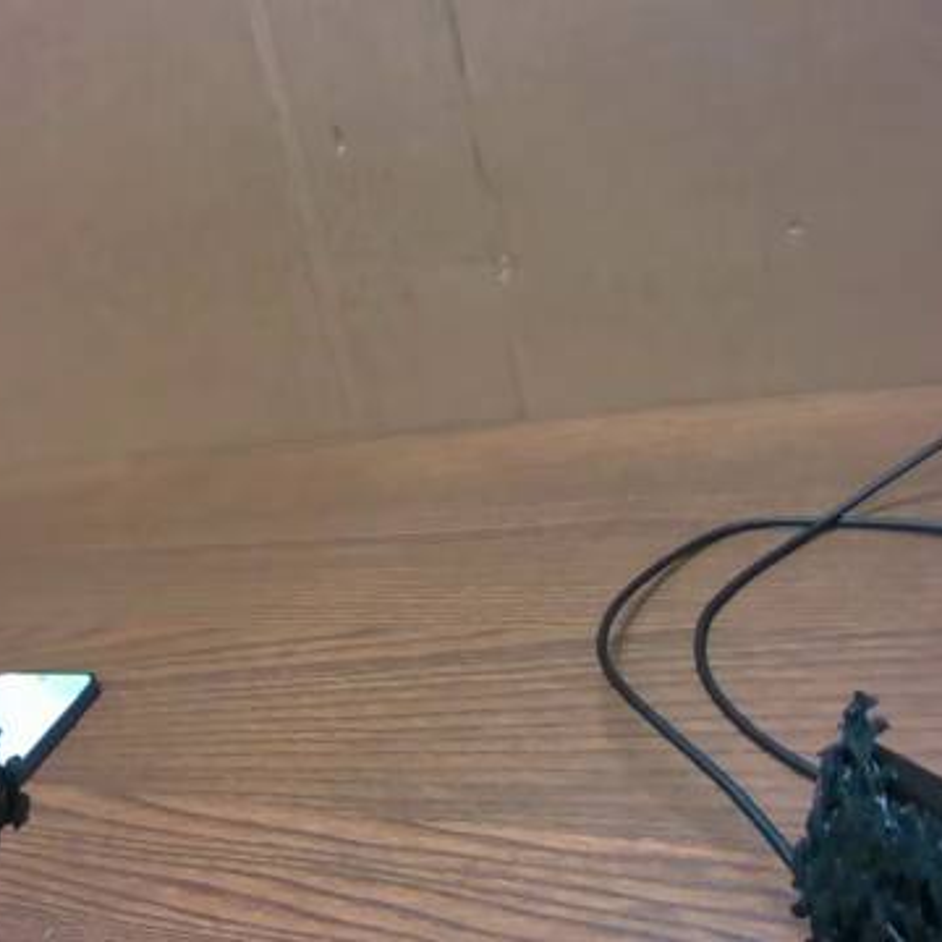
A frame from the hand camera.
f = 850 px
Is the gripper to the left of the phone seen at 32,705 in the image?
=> nope
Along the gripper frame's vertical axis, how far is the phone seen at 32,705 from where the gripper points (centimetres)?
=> 23.0 centimetres down
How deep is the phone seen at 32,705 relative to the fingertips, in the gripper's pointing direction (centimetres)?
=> 28.2 centimetres
